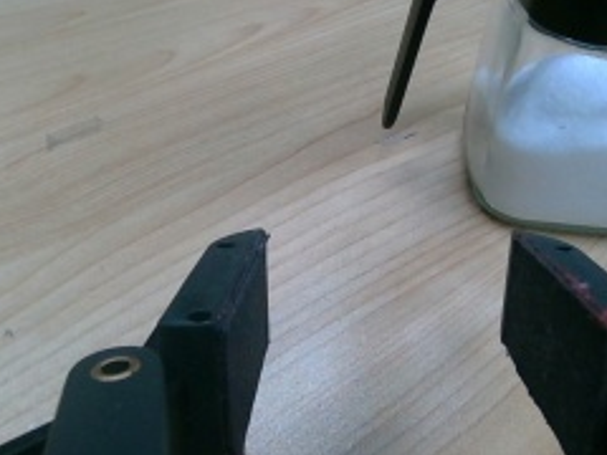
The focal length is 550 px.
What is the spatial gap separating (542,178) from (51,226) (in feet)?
0.513

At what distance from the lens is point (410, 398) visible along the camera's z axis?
0.138 m

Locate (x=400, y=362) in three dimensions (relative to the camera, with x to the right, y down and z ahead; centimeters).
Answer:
(2.6, 3.7, 14.6)

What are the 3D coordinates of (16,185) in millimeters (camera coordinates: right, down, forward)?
(-99, -14, 196)

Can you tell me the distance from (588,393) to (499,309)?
0.291 ft

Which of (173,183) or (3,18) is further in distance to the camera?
(3,18)

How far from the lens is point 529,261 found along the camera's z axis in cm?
9.0

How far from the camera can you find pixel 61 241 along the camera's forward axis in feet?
0.581

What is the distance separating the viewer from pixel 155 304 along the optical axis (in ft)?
0.524

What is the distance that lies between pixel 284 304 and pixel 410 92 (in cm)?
12.8

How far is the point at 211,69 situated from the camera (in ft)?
0.830

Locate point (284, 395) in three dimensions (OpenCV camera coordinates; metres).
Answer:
(-0.005, 0.043, 0.139)

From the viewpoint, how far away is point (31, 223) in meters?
0.183

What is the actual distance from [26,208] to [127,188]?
0.033m

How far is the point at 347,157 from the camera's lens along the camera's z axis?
0.209 meters

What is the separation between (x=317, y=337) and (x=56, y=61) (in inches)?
7.39

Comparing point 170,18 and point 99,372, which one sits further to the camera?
point 170,18

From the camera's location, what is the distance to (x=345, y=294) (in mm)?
162

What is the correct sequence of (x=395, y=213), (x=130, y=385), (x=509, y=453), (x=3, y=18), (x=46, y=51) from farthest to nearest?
(x=3, y=18) > (x=46, y=51) > (x=395, y=213) > (x=509, y=453) > (x=130, y=385)

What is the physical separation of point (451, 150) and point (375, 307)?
3.34 inches

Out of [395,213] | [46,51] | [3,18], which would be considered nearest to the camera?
[395,213]

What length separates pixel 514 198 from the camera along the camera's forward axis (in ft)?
0.572

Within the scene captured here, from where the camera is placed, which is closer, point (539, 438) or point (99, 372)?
point (99, 372)
